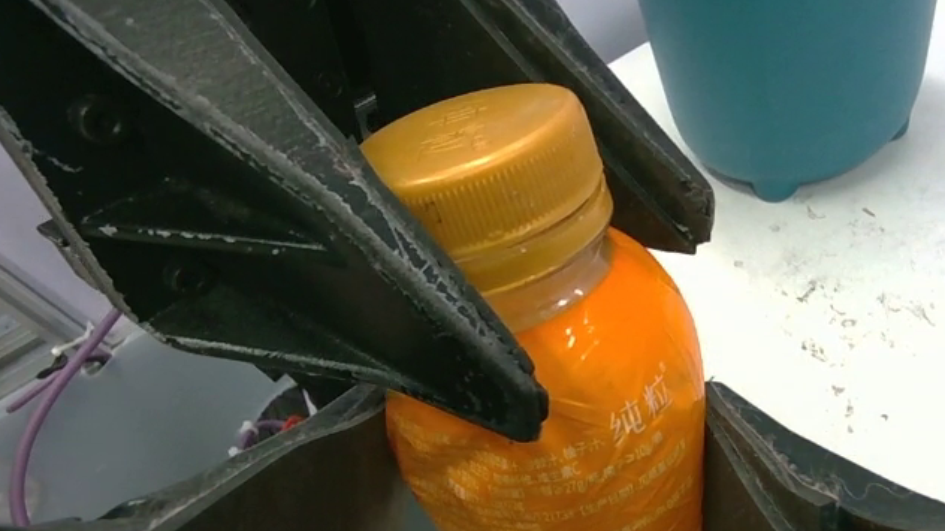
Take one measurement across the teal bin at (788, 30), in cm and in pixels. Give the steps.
Actual size ≈ 19.4 cm
Edge pixels: (661, 77), (921, 77)
Size in pixels = 921 − 661 = 260 px
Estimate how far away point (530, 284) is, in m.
0.094
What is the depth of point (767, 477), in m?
0.092
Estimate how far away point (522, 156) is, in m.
0.087
